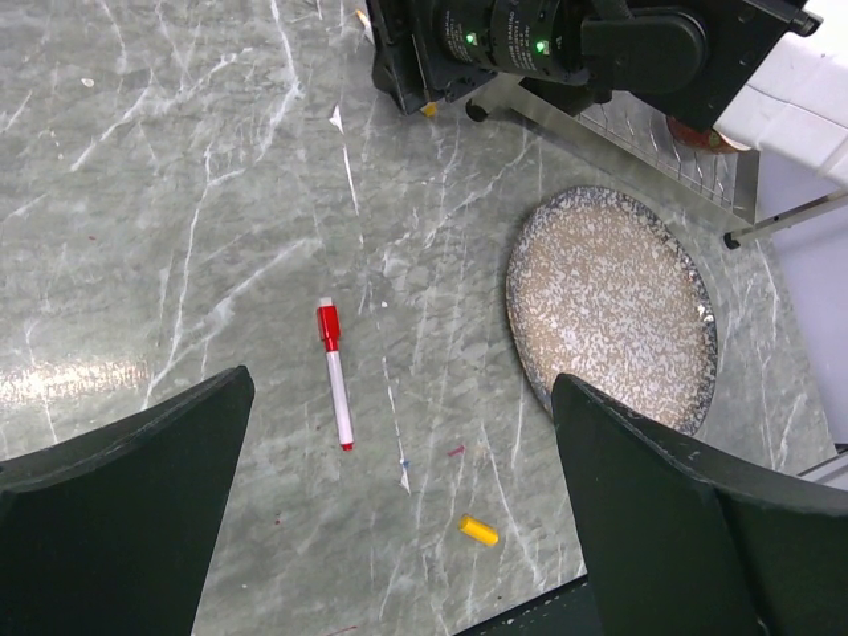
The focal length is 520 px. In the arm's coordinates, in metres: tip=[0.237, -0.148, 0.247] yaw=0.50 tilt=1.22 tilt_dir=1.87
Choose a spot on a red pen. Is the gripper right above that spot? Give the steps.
Red pen: at (335, 378)
Spot straight below the gripper: (252, 434)
Error right in the image ≈ 0.053 m
Error up in the image ≈ 0.042 m
Image right, in the arm's axes = (cos(yaw), sin(yaw)) = (cos(0.50), sin(0.50)) = (0.878, 0.479)
Image up, in the arm's axes = (-sin(yaw), cos(yaw)) = (-0.479, 0.878)
Move = error right × image right + error up × image up = 0.053 × (0.878, 0.479) + 0.042 × (-0.479, 0.878) = (0.026, 0.062) m
Goal = tip + move = (0.237, -0.148) + (0.026, 0.062) = (0.263, -0.086) m
Distance to move = √(0.026² + 0.062²) = 0.067 m
Lined up (within 0.02 m)? 0.067 ≥ 0.02, so no
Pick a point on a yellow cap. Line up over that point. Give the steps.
Yellow cap: at (478, 530)
Spot straight below the gripper: (252, 434)
Error right in the image ≈ 0.176 m
Error up in the image ≈ -0.066 m
Image right, in the arm's axes = (cos(yaw), sin(yaw)) = (cos(0.50), sin(0.50)) = (0.878, 0.479)
Image up, in the arm's axes = (-sin(yaw), cos(yaw)) = (-0.479, 0.878)
Move = error right × image right + error up × image up = 0.176 × (0.878, 0.479) + (-0.066) × (-0.479, 0.878) = (0.186, 0.026) m
Goal = tip + move = (0.237, -0.148) + (0.186, 0.026) = (0.423, -0.122) m
Distance to move = √(0.186² + 0.026²) = 0.188 m
Already lined up (within 0.02 m)? 0.188 ≥ 0.02, so no
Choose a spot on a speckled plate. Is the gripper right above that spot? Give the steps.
Speckled plate: at (611, 312)
Spot straight below the gripper: (252, 434)
Error right in the image ≈ 0.330 m
Error up in the image ≈ 0.132 m
Image right, in the arm's axes = (cos(yaw), sin(yaw)) = (cos(0.50), sin(0.50)) = (0.878, 0.479)
Image up, in the arm's axes = (-sin(yaw), cos(yaw)) = (-0.479, 0.878)
Move = error right × image right + error up × image up = 0.330 × (0.878, 0.479) + 0.132 × (-0.479, 0.878) = (0.227, 0.274) m
Goal = tip + move = (0.237, -0.148) + (0.227, 0.274) = (0.464, 0.126) m
Distance to move = √(0.227² + 0.274²) = 0.356 m
Lined up (within 0.02 m)? 0.356 ≥ 0.02, so no
